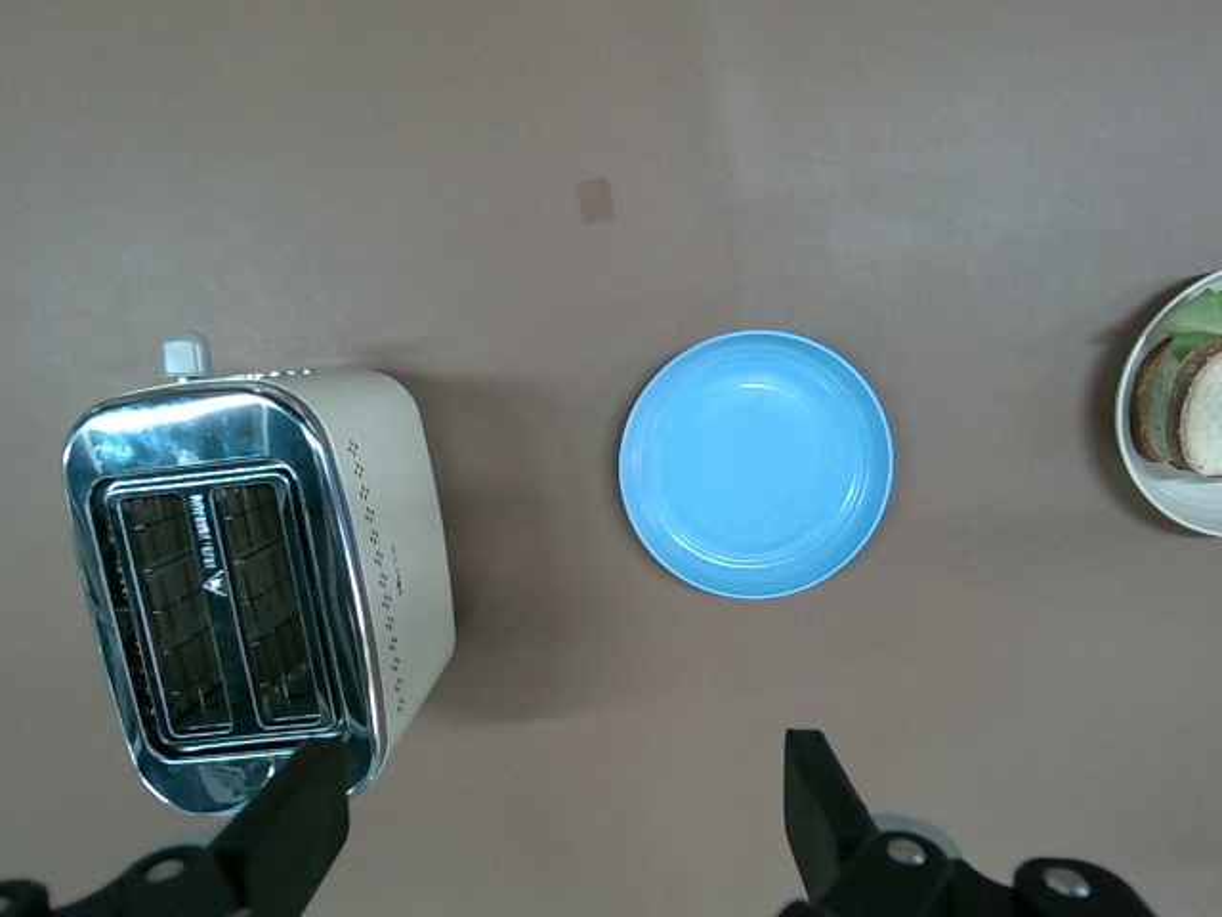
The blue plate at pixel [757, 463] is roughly 201 millimetres across.
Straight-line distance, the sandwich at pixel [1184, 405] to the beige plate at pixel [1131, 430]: 44 millimetres.
